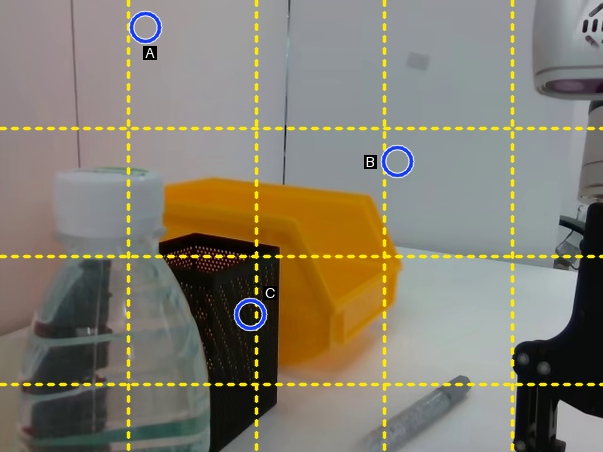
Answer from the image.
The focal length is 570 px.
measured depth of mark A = 59.7 centimetres
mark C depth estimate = 34.3 centimetres
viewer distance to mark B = 82.4 centimetres
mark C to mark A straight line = 38.4 centimetres
